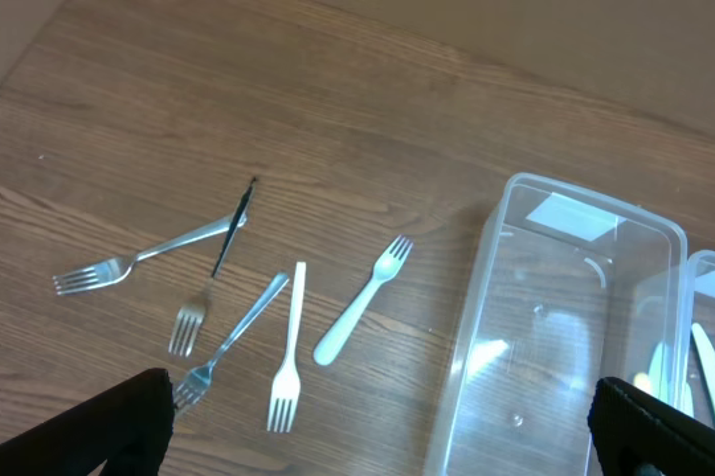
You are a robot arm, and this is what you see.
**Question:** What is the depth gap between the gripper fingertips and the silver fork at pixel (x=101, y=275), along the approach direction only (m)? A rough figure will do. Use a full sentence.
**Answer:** The approach depth from the fingertips to the silver fork at pixel (x=101, y=275) is about 0.30 meters.

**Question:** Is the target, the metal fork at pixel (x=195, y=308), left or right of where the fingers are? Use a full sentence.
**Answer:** In the photo, the metal fork at pixel (x=195, y=308) is found to the left of the gripper.

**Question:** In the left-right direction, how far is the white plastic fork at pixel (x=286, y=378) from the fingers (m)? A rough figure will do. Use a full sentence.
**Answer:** The left-right offset of the white plastic fork at pixel (x=286, y=378) with respect to the end effector is 0.10 meters to the left.

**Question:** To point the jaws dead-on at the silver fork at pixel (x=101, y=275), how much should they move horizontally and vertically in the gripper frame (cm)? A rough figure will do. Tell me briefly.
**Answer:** Go 29 centimeters to the left and 15 centimeters down.

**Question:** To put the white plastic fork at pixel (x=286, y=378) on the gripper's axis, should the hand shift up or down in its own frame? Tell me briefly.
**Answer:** You'd move down.

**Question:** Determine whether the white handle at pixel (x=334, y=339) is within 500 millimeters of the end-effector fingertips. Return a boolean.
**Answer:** true

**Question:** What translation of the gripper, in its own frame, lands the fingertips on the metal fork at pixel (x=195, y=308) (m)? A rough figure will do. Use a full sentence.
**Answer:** You'd move 0.19 meters to the left, 0.18 meters down and 0.29 meters forward.

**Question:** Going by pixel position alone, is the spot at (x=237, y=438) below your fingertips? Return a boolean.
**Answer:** True.

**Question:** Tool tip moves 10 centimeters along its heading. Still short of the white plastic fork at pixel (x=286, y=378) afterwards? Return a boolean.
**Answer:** true

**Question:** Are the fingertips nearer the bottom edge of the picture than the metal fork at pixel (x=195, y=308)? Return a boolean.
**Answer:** True.

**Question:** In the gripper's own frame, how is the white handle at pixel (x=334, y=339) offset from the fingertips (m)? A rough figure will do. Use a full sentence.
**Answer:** It's 0.05 meters to the left, 0.21 meters down and 0.28 meters forward.

